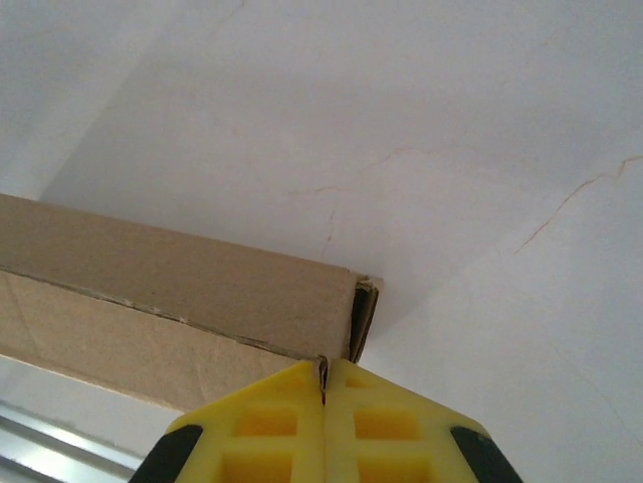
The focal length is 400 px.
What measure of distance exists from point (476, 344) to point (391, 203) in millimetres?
108

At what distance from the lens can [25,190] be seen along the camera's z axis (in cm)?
32.4

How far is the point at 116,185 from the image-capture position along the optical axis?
308 mm

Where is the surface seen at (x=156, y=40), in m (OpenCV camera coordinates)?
(-0.128, -0.158, 0.308)

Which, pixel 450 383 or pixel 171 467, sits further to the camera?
pixel 450 383

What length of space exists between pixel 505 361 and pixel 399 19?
0.793ft

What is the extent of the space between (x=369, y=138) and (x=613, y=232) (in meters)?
0.166

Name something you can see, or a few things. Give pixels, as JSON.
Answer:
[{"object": "box", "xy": [171, 282]}]

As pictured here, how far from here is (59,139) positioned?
320mm

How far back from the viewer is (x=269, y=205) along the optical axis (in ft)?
0.934

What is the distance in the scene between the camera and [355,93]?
27.7 cm

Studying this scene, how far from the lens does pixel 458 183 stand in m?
0.262

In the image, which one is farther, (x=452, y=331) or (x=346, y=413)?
(x=452, y=331)

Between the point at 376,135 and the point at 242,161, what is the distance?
98 mm

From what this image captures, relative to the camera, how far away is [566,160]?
250 mm

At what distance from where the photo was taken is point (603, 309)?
243 mm

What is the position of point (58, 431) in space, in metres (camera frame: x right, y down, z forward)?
(-0.205, 0.149, 0.307)

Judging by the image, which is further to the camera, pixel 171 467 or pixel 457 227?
pixel 457 227
